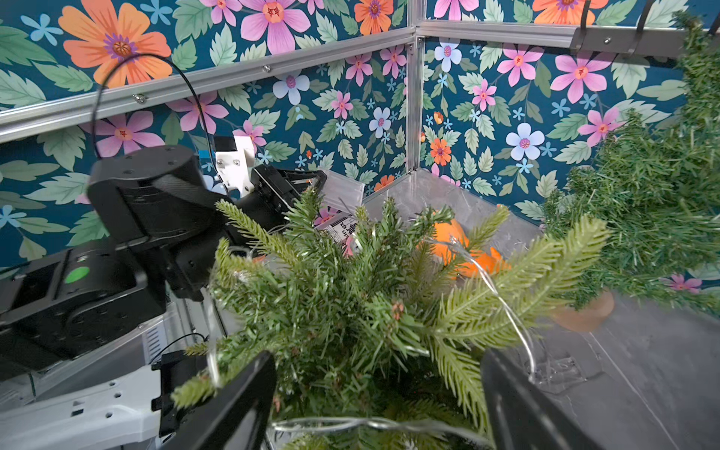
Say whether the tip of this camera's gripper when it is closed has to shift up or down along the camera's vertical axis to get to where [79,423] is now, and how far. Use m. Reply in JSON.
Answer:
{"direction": "down", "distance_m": 0.143}

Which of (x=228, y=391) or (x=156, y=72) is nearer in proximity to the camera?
(x=228, y=391)

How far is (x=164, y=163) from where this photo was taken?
20.1 cm

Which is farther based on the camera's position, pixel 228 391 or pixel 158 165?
pixel 158 165

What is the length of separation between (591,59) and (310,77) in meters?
0.56

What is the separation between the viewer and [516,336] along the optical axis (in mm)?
156

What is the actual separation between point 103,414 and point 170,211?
0.25 metres

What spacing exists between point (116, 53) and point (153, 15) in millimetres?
77

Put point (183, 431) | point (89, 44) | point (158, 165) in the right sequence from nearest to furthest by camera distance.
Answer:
1. point (183, 431)
2. point (158, 165)
3. point (89, 44)

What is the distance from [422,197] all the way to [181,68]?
0.63 metres

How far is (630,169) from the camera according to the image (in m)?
0.30

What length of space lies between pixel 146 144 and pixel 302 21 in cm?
37.3

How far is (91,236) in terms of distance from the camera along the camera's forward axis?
1.479ft

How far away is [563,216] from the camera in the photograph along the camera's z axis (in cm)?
40.2

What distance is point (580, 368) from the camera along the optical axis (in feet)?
1.39

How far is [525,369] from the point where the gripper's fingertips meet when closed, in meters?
0.47

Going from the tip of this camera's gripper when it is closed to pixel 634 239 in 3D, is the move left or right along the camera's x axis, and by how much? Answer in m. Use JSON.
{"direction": "right", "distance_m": 0.306}

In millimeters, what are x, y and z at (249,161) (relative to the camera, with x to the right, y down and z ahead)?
(-162, -71, 332)

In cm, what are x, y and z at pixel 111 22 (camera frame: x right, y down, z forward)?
(-37.7, -26.5, 36.4)

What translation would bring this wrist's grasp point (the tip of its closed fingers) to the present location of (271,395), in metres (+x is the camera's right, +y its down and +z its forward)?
(-0.038, 0.010, -0.002)

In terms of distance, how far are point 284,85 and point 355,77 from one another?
197 millimetres

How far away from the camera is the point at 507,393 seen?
0.253 feet

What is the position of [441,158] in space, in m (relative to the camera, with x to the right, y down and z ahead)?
(0.229, -0.186, 0.821)

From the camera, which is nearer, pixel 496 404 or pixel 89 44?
pixel 496 404

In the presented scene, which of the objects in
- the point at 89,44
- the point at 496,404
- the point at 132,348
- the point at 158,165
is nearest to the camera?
the point at 496,404

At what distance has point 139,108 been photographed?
1.303 feet

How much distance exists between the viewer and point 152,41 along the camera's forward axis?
0.40 metres
